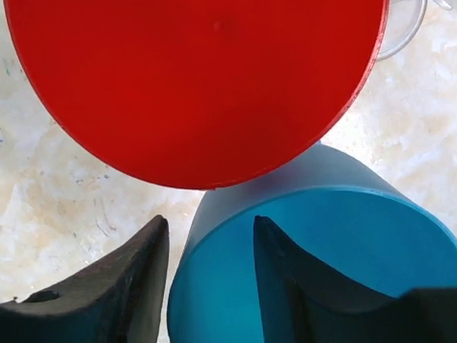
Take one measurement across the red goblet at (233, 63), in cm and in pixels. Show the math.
True span ≈ 7.8 cm
Edge pixels: (21, 63), (373, 63)
Span in the image = 373 − 21 = 352 px
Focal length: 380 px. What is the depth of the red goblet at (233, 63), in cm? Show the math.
Depth = focal length × true span ÷ span in the image = 380 × 7.8 ÷ 352 = 8.4 cm
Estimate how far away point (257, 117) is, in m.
0.09
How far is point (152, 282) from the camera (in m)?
0.11
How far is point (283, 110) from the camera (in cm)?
8.6
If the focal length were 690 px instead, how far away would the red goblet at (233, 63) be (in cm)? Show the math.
Depth = focal length × true span ÷ span in the image = 690 × 7.8 ÷ 352 = 15.3 cm
